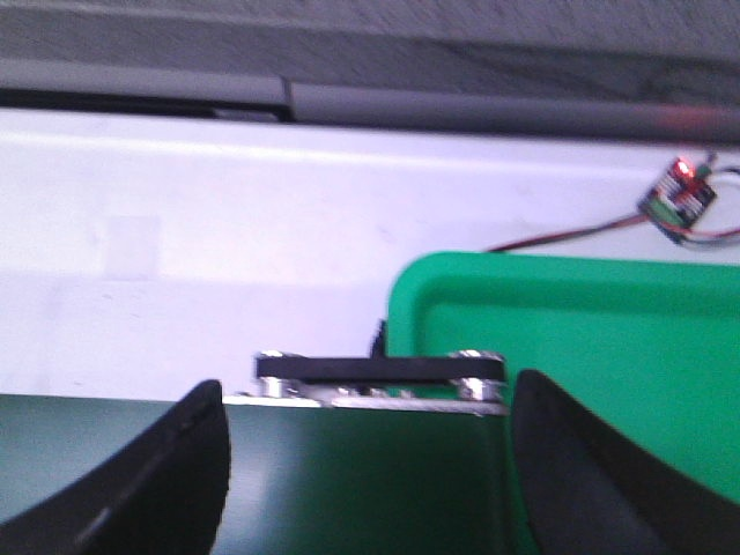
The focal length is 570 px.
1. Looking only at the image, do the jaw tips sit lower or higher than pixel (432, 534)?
Higher
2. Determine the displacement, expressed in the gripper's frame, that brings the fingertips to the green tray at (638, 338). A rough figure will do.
153 mm right, 86 mm down, 199 mm forward
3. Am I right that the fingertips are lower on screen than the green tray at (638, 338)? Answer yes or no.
Yes
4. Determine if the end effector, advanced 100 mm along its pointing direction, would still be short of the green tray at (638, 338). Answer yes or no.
Yes
